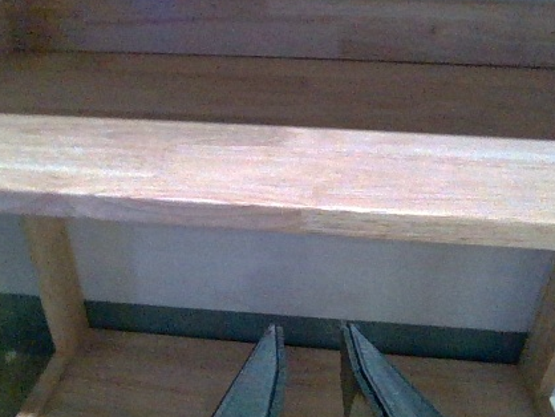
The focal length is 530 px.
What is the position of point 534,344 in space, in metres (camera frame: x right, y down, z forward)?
(0.344, 0.182, 0.706)

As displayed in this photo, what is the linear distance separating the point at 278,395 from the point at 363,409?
1.4cm

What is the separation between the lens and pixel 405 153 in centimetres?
35.3

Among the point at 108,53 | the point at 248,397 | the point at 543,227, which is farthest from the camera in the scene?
the point at 108,53

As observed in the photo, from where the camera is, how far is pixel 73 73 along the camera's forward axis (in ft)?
1.631

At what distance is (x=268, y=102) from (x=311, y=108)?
0.035m

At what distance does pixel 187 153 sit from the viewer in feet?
1.148

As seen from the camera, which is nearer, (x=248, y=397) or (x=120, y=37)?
(x=248, y=397)

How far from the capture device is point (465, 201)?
30.0 centimetres

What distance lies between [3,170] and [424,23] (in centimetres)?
38.9

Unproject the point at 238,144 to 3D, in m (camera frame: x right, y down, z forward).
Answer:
(-0.027, -0.044, 0.363)

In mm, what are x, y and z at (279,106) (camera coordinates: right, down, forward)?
(1, -81, 428)

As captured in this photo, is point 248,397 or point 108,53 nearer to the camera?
point 248,397

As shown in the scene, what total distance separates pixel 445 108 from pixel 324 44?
15.2 centimetres

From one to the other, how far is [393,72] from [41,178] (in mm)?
329

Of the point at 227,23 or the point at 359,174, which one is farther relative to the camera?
the point at 227,23

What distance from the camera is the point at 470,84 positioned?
47.8cm

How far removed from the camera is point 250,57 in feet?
1.770

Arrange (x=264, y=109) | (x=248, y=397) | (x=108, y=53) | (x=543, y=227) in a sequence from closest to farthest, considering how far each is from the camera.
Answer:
(x=248, y=397) → (x=543, y=227) → (x=264, y=109) → (x=108, y=53)

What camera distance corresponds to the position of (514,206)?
11.70 inches

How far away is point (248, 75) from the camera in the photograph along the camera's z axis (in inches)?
19.36

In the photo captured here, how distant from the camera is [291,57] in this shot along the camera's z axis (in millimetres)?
534

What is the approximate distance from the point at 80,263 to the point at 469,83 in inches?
21.77
